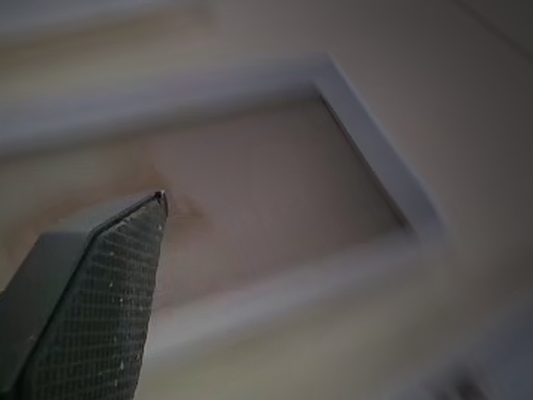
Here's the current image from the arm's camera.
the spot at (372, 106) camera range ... 0.244 meters.
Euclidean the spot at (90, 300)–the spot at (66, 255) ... 0.006 meters.
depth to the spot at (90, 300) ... 0.073 meters.
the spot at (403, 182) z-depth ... 0.221 meters.
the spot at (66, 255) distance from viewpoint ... 0.073 meters.
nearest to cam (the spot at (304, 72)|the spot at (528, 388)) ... The spot at (528, 388).
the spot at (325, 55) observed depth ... 0.262 meters.
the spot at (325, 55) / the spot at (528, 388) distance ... 0.158 meters.
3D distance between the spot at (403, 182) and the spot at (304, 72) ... 0.066 meters.
